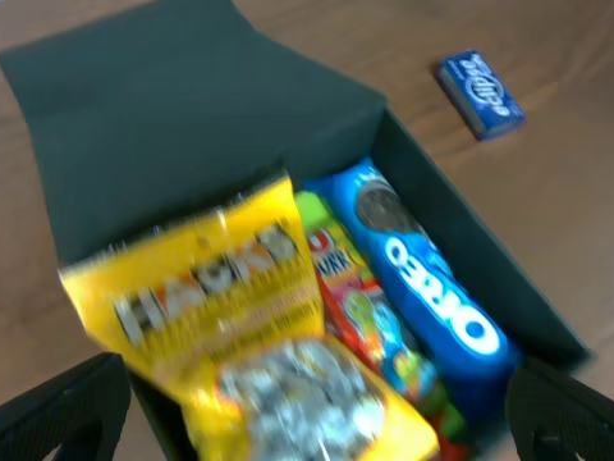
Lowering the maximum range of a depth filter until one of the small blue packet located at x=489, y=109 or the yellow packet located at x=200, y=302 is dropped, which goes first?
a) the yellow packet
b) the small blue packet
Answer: b)
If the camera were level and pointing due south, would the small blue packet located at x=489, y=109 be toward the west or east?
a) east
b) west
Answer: b)
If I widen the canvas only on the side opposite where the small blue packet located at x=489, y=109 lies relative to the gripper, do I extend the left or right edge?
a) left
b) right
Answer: a)
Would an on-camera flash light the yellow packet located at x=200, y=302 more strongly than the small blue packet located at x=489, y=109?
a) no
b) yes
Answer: b)
